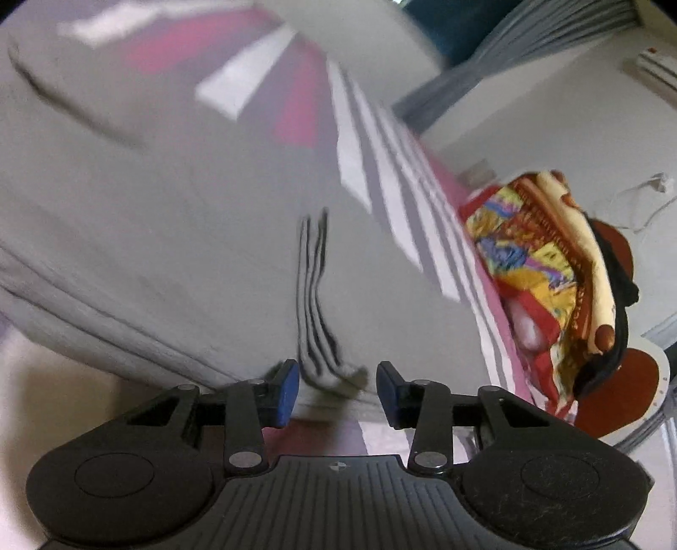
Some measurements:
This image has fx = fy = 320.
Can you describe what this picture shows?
A black gripper with blue-tipped fingers is over a folded grey cloth on a bed with striped bedding, with a heap of colourful fabric and a grey curtain in the background.
How far is the point at (313,296) away from pixel (500,429)? I need it in centimetres. Roughly is fine.
15
please estimate depth for pixel (466,160)
I need it in centimetres. Roughly is fine.
187
Depth-wise, the point at (313,296) or pixel (500,429): which comes first?
pixel (500,429)
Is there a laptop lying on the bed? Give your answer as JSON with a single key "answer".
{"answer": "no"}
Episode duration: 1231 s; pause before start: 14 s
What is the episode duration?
1231 s
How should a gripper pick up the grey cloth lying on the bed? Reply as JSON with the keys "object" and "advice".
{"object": "grey cloth", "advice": "Pinch a raised fold or edge gently between the fingers and lift slowly, so the striped bedding underneath isn't caught too."}
